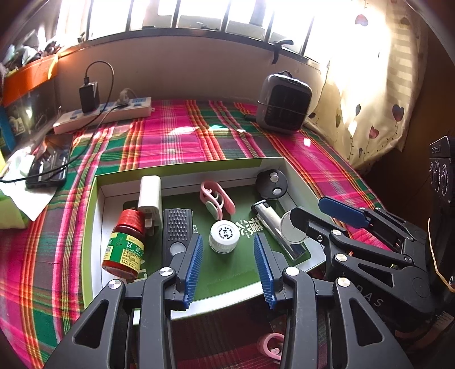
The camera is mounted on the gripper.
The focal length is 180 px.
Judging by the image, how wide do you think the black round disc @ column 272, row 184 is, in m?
Roughly 0.042 m
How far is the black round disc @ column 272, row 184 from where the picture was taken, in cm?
Roughly 21.7 cm
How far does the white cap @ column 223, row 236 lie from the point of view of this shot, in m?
Roughly 0.153 m
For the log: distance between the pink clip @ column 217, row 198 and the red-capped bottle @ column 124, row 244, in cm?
Roughly 10.7 cm
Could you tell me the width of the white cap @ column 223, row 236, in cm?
Roughly 2.7 cm
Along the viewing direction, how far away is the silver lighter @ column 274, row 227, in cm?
Roughly 17.9 cm
